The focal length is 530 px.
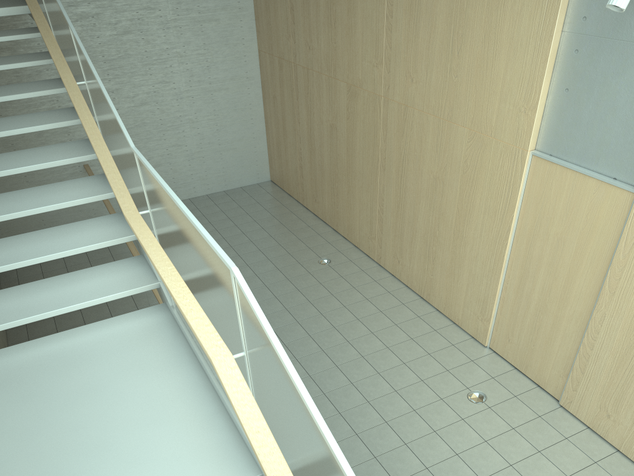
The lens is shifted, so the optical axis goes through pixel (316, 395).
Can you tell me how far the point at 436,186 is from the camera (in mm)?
5578

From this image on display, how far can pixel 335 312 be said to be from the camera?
6.38m

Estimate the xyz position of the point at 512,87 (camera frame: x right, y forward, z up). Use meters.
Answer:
(1.60, 4.32, 2.52)

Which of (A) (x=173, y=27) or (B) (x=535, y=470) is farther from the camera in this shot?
(A) (x=173, y=27)

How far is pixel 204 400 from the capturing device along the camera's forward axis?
2.94 metres

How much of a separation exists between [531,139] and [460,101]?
94 cm

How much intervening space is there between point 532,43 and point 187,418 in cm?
384

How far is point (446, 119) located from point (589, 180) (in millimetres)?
1732

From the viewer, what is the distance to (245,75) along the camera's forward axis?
8471mm

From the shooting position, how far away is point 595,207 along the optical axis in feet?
13.2

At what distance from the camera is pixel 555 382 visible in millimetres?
5028

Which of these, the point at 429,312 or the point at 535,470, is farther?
the point at 429,312

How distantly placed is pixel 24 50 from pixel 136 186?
19.0 feet

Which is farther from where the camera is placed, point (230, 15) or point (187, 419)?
point (230, 15)

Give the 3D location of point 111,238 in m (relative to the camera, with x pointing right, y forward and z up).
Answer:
(-1.50, 3.83, 1.14)

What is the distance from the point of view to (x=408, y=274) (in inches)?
261

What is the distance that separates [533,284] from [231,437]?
348 cm

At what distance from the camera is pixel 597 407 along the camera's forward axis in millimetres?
4643

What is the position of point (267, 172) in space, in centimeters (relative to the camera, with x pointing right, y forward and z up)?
(-91, 958, 406)

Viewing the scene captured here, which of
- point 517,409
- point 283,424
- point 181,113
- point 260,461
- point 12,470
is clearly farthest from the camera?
point 181,113

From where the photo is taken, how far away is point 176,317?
11.4 ft

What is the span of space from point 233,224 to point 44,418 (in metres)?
6.16

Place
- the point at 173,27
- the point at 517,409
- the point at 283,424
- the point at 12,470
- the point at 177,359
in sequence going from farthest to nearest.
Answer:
the point at 173,27
the point at 517,409
the point at 177,359
the point at 12,470
the point at 283,424
